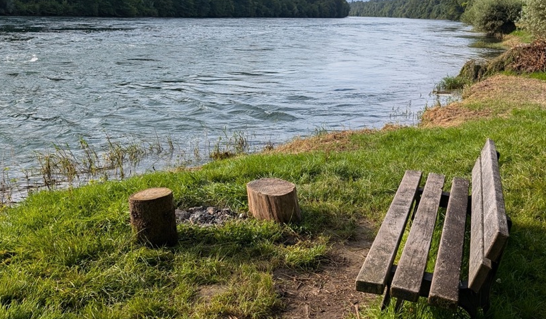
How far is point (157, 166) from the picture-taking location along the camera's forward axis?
904cm

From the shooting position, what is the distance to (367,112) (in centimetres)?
1390

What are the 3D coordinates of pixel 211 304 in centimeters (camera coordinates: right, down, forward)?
(-43, 103, 356)

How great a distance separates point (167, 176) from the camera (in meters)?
6.28

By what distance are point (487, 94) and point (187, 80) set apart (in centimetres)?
1066

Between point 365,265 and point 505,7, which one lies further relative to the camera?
point 505,7

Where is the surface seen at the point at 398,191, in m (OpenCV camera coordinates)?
(1.12, 0.28, 4.36)

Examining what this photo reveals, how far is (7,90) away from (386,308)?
600 inches

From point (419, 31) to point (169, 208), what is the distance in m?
63.9

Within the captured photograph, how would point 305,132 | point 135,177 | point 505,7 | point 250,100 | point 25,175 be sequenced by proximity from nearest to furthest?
point 135,177 < point 25,175 < point 305,132 < point 250,100 < point 505,7

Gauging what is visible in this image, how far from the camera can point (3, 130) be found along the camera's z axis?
36.5 feet

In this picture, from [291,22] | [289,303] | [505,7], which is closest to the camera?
[289,303]

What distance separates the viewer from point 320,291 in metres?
3.87

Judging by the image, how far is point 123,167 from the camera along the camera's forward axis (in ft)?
29.5

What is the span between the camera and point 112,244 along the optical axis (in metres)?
4.34

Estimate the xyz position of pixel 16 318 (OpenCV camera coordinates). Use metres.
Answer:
(-1.69, 1.05, 3.36)

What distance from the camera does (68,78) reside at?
702 inches

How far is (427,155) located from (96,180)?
5076 mm

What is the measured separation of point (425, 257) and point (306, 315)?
0.97 m

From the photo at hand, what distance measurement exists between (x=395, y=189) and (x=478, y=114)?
5737mm

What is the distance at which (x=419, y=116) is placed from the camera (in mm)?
12915

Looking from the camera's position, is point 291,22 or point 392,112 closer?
point 392,112

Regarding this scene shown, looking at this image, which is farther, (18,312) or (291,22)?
(291,22)
